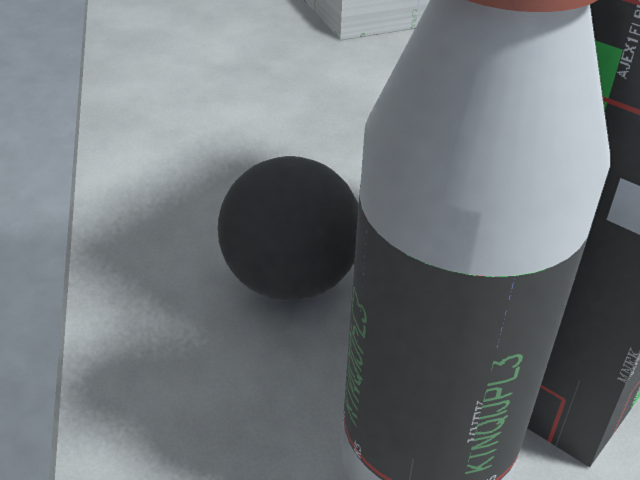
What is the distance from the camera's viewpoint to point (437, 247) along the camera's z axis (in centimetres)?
14.6

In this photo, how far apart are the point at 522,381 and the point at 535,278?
33 millimetres

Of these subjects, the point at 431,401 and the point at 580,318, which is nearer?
the point at 431,401

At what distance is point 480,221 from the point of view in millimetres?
139

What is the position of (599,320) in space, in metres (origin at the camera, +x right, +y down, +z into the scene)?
(0.069, 0.020, 0.192)

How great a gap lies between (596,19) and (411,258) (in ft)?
0.200

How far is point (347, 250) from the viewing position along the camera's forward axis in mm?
247

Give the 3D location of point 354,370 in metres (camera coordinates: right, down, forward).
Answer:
(0.008, 0.032, 0.189)

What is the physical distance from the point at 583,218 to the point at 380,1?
0.982ft

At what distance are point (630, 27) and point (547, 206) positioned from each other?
0.043 meters

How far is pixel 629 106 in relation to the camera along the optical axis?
0.526 ft

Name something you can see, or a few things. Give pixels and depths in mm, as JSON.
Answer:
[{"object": "ball", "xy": [289, 228], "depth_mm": 237}]

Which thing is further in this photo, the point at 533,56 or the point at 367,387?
the point at 367,387

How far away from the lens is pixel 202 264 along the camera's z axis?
0.282 metres

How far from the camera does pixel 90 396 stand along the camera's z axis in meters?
0.235

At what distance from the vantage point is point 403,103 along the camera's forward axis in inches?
5.58

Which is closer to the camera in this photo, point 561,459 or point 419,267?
point 419,267

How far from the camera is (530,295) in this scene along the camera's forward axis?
15.2 centimetres
